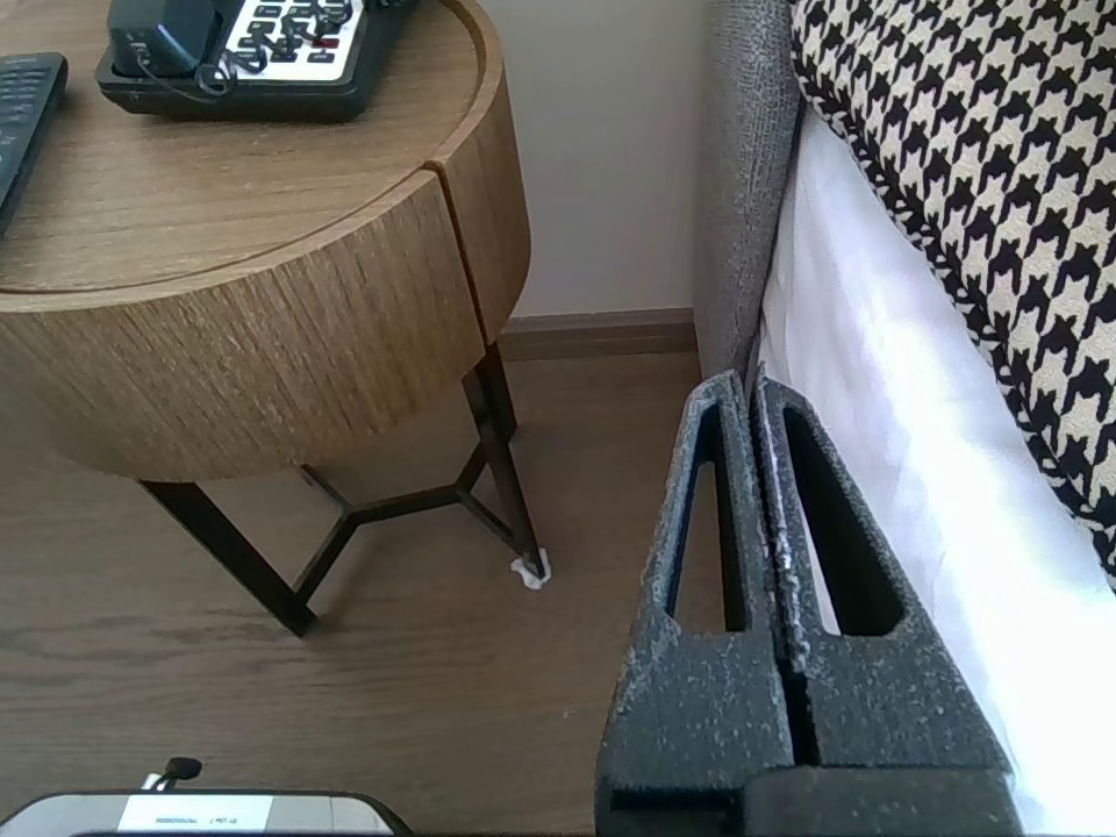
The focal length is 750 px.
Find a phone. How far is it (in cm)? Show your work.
Location: (210, 59)
Opposite edges: (101, 61), (387, 61)
Size in the image = 387 - 101 = 286 px
Real size ≈ 16.2 cm
Depth = focal length × real size / size in the image = 750 × 16.2 / 286 = 42.5 cm
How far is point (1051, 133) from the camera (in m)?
0.213
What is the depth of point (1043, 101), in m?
0.218
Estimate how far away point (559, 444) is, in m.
1.020
